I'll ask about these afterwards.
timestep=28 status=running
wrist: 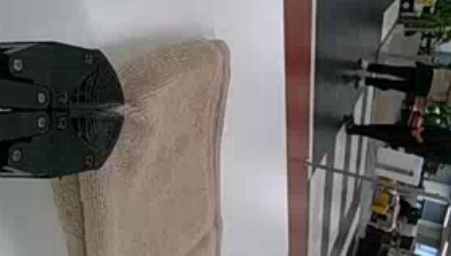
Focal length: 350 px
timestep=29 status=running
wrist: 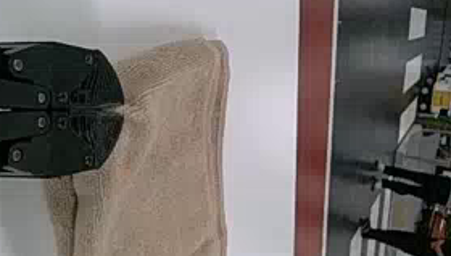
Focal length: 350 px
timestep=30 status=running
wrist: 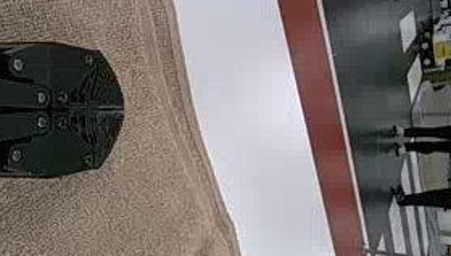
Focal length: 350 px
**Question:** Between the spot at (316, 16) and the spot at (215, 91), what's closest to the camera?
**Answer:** spot at (215, 91)

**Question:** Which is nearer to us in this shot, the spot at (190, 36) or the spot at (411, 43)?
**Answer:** spot at (190, 36)

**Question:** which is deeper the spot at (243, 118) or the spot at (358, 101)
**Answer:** spot at (358, 101)

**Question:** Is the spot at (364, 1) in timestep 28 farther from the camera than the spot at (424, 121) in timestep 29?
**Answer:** no

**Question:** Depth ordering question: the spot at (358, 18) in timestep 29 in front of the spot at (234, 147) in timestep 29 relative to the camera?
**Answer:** no

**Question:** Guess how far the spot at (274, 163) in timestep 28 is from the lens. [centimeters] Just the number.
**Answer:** 55

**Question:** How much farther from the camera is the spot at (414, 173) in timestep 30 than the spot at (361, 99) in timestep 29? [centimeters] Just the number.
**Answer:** 178

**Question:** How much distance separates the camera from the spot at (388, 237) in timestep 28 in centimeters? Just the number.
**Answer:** 884

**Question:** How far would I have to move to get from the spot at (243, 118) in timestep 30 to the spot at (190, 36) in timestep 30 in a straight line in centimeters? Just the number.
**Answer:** 10

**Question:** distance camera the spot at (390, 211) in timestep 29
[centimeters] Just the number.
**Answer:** 650

